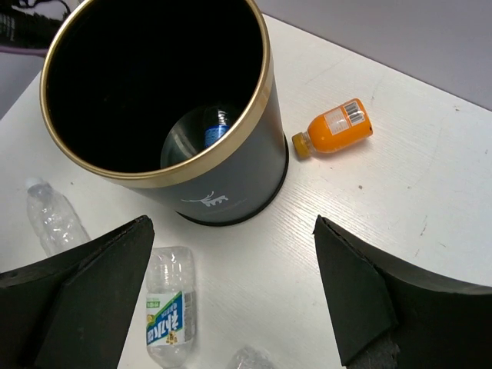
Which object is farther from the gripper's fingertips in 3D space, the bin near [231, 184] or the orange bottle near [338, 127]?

The orange bottle.

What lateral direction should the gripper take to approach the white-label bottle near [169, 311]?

Left.

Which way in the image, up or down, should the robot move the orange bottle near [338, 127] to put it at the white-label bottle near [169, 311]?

Down.

